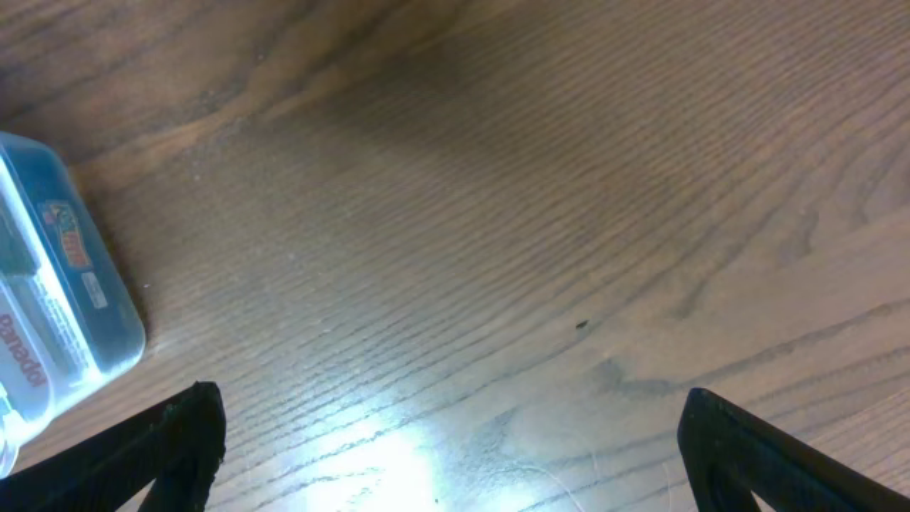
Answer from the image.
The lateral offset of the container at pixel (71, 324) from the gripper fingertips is six inches to the left.
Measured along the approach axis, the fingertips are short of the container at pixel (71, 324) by three inches.
